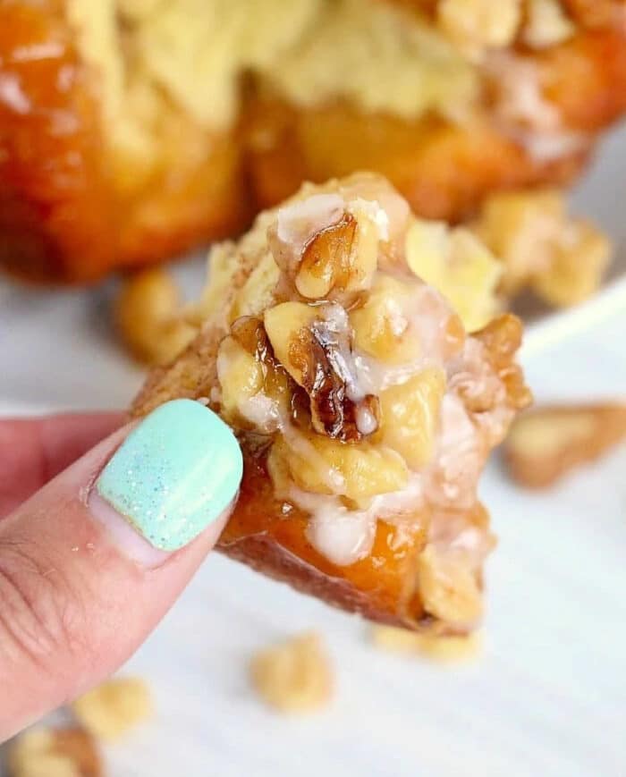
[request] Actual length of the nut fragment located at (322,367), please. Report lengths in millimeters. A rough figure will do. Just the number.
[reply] 14
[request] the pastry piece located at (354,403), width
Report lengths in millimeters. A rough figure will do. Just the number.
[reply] 37
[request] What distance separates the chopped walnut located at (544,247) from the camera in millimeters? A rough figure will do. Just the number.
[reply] 239
